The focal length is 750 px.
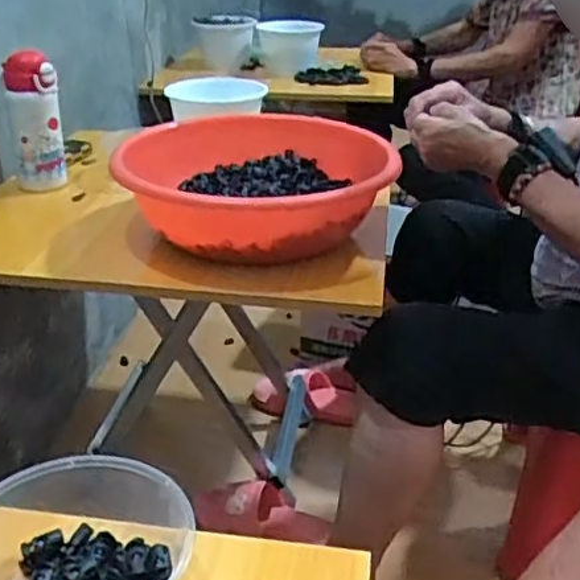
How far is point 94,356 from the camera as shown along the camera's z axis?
64.00 inches

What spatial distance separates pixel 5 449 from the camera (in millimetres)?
1272

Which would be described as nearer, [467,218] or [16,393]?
[467,218]

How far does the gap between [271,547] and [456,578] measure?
0.775 m

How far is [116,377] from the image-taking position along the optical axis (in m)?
1.692

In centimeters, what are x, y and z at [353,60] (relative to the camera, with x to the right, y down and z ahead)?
(15.6, -56.7, 184.7)

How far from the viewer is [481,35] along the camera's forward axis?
81.27 inches

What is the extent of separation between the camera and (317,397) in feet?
4.902

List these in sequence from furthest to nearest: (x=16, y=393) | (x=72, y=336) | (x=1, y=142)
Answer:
(x=72, y=336), (x=16, y=393), (x=1, y=142)

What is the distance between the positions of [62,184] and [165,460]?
568mm

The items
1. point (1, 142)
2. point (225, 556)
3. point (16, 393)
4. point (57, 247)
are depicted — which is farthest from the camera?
point (16, 393)

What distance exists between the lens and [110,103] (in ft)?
4.850

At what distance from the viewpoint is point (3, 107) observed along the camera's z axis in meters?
1.036

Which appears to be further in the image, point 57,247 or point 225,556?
point 57,247

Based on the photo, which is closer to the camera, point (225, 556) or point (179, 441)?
point (225, 556)

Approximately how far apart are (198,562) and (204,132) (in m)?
0.641

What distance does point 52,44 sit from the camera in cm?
128.8

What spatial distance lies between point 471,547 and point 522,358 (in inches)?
17.23

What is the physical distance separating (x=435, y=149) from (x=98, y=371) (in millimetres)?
1015

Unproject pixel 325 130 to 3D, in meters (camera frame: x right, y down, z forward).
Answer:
(0.049, -0.224, 1.048)

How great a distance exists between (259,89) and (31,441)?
0.758 meters

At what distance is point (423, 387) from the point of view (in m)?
0.943

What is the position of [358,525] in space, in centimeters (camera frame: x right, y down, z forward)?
(9.3, 32.1, 102.6)
